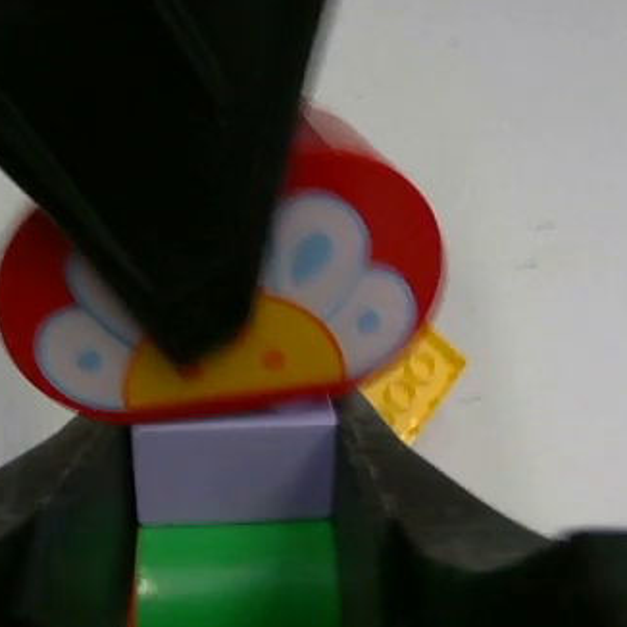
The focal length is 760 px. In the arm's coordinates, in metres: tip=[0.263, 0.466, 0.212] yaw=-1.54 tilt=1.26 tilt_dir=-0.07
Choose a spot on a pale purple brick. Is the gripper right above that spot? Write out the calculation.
Pale purple brick: at (233, 464)
Going straight down, the gripper lands at: (237, 391)
Gap right in the picture ≈ -0.008 m
Gap up in the picture ≈ -0.019 m
Picture right, in the arm's axes = (cos(yaw), sin(yaw)) = (cos(-1.54), sin(-1.54)) = (0.031, -1.000)
Picture up, in the arm's axes = (-sin(yaw), cos(yaw)) = (1.000, 0.031)
Move = gap right * picture right + gap up * picture up = -0.008 * (0.031, -1.000) + (-0.019) * (1.000, 0.031) = (-0.019, 0.007) m
Target = tip + move = (0.263, 0.466) + (-0.019, 0.007) = (0.244, 0.473) m
Length of the move = sqrt((-0.019)^2 + 0.007^2) = 0.02025 m
Lined up (within 0.02 m)? 0.02025 >= 0.02, so no
